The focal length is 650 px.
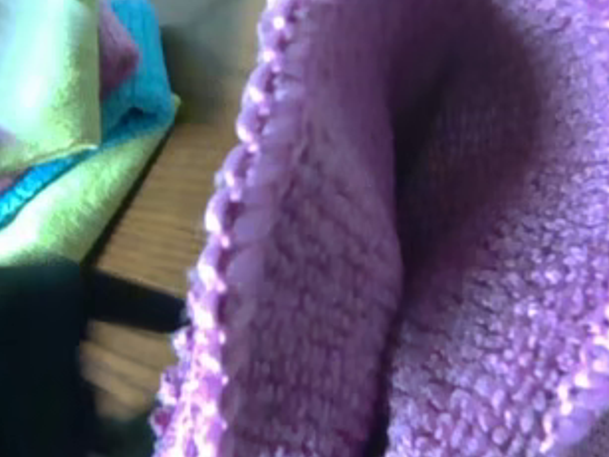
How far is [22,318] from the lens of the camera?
0.111 metres

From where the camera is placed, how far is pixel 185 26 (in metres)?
0.383

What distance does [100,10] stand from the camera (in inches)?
12.63

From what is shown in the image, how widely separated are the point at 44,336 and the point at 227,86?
0.237 metres

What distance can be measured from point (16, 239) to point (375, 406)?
0.980 ft

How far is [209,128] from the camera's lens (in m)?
0.330

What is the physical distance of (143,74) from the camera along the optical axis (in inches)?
13.05

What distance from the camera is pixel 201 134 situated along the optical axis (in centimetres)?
33.2

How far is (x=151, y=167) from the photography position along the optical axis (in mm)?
347

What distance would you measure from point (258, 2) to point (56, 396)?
27.2cm

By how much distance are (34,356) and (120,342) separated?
200 millimetres

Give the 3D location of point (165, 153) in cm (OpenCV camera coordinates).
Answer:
(-7.4, -4.0, 34.5)

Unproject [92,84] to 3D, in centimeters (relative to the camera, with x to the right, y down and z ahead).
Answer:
(-9.7, -6.6, 29.6)

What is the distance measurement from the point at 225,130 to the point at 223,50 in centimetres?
5.6

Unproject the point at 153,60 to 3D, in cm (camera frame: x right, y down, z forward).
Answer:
(-8.0, -9.0, 34.5)

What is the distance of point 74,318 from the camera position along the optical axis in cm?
12.6

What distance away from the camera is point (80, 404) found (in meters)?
0.129
